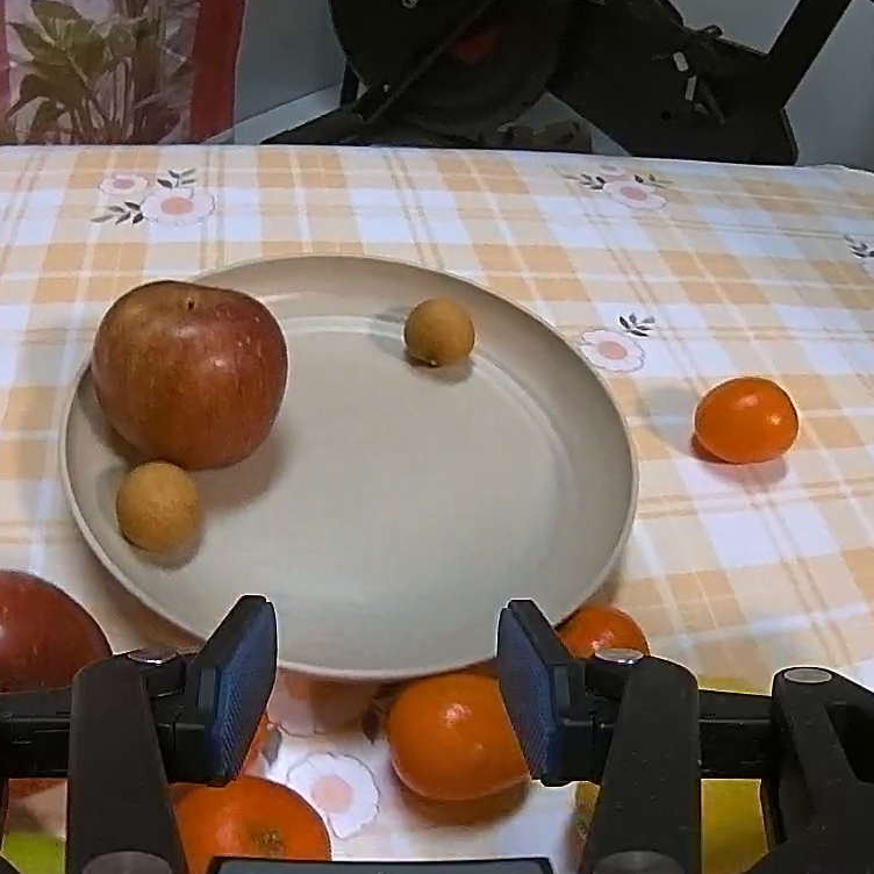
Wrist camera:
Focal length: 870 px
1. If one arm comes in from the left edge of the photo and another from the right, which arm is nearer to the red apple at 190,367, left or right?
left
2. A person facing the same way as the camera: which side of the red apple is the orange fruit at 455,745 on for them, right or left?
right
3. In standard image coordinates, where y grows downward, which of the orange fruit at 455,745 or the red apple has the smaller y value?
the red apple
